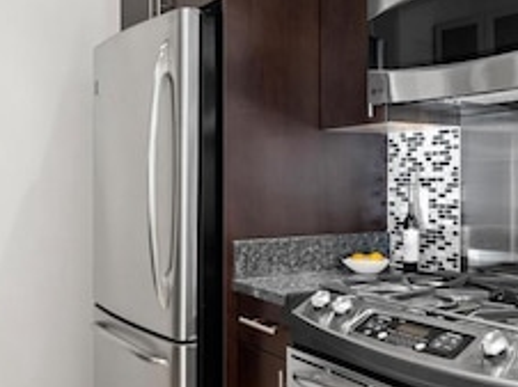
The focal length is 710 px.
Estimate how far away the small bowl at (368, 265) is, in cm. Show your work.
Edges: (342, 263), (388, 263)
Real span ~ 15.7 cm
Apparent span = 388 - 342 = 46 px
Depth = focal length * real span / apparent span = 710 * 15.7 / 46 = 242.3 cm
